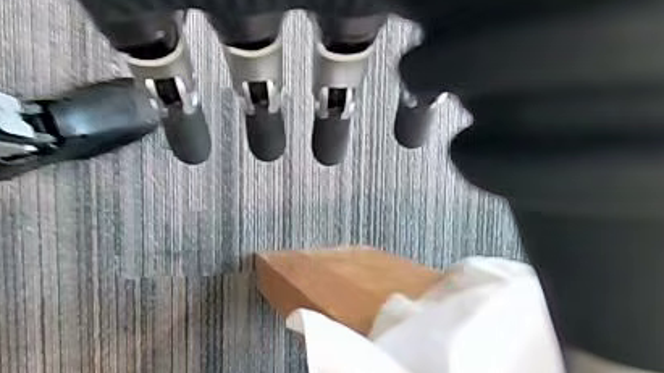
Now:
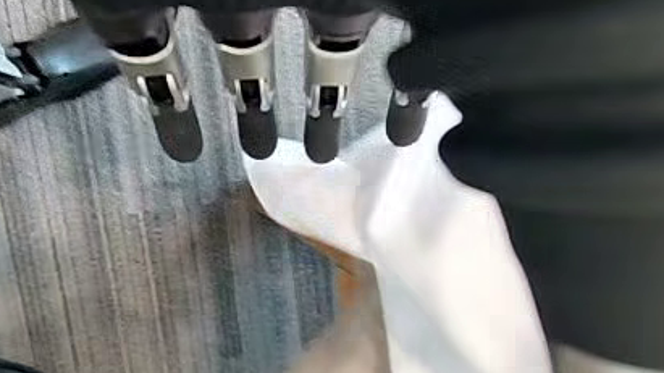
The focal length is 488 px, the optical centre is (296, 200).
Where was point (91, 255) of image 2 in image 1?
[80, 320]
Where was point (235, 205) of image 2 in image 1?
[235, 280]
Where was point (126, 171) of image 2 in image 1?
[129, 236]
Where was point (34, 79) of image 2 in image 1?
[49, 138]
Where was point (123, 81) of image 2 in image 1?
[141, 146]
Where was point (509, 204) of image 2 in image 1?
on the gripper
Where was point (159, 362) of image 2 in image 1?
out of view
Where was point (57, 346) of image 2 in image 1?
out of view
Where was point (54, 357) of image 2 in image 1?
out of view
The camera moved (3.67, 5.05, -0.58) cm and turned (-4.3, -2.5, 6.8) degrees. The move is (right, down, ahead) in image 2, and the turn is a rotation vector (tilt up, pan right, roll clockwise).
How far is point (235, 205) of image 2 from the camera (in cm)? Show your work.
In image 1: (235, 280)
Lens distortion: small
Without the rotation = (235, 280) rotated by (4.3, 2.5, -6.8) degrees = (265, 248)
Parallax in y = 248 - 205 = 43 px
Pixels from centre = 248 - 200 = 48 px
Depth = (focal length * move down - pixels from centre * move ahead) / parallax = (488 * 5.05 - 48 * (-0.58)) / 43 = (2464.4 - (-27.84)) / 43 = 2492.24 / 43 = 58.0 cm
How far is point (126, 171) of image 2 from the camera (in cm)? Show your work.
In image 1: (129, 236)
Lens distortion: small
Without the rotation = (129, 236) rotated by (4.3, 2.5, -6.8) degrees = (156, 217)
Parallax in y = 217 - 171 = 46 px
Pixels from centre = 217 - 200 = 17 px
Depth = (focal length * move down - pixels from centre * move ahead) / parallax = (488 * 5.05 - 17 * (-0.58)) / 46 = (2464.4 - (-9.86)) / 46 = 2474.26 / 46 = 53.8 cm
